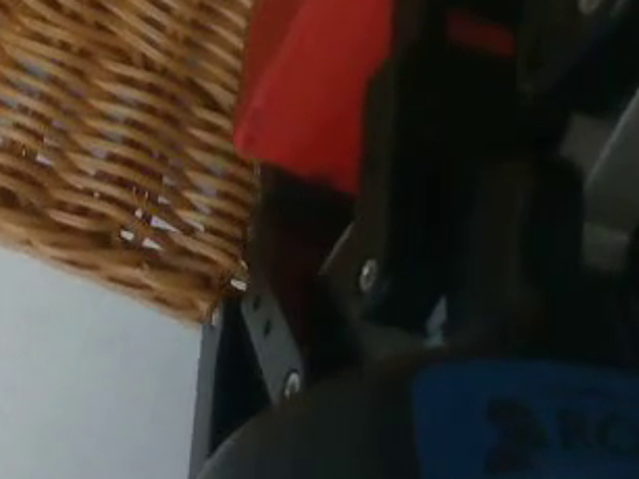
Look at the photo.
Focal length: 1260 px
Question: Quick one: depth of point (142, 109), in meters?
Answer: approximately 0.310 m

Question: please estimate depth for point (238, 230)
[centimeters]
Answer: approximately 31.6 cm

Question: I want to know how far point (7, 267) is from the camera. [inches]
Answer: approximately 14.7 in

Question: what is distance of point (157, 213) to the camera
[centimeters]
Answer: approximately 30.4 cm

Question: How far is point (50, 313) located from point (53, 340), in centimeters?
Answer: approximately 1.1 cm

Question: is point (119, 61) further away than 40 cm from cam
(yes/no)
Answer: no

